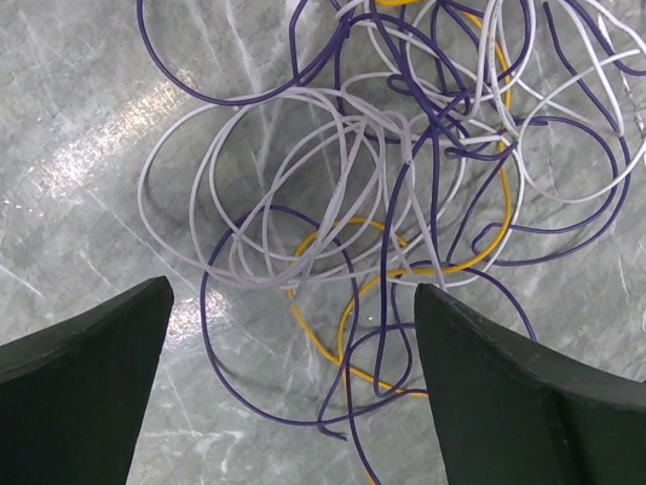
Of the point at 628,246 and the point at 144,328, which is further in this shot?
the point at 628,246

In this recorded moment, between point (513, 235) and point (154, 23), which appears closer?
point (154, 23)

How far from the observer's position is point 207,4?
7.02 inches

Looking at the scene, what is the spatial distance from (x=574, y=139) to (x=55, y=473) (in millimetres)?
234

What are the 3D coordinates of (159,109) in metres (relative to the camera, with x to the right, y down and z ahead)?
(-0.065, -0.053, 0.185)

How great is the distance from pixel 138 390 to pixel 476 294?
0.546ft

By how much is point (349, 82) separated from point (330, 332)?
11.2 cm

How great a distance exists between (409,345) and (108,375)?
0.523ft

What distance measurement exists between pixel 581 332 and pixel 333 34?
19.6 cm

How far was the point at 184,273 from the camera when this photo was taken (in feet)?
0.668

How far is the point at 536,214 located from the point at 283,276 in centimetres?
12.5

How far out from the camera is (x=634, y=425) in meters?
0.050

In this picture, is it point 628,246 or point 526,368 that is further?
point 628,246

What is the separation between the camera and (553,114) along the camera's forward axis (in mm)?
217

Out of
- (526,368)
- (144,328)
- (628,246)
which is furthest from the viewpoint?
(628,246)

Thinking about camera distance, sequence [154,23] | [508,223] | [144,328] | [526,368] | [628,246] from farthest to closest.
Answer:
[628,246]
[508,223]
[154,23]
[144,328]
[526,368]

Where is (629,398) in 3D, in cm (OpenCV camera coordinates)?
(4.1, 2.1, 6.4)

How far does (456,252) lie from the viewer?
0.226m

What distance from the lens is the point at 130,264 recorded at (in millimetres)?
198

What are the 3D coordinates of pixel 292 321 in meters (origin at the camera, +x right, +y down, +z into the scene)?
(-0.014, 0.036, 0.219)

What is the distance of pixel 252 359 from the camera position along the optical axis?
22.0 cm

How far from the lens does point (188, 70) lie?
0.600 feet

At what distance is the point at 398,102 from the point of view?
202 mm
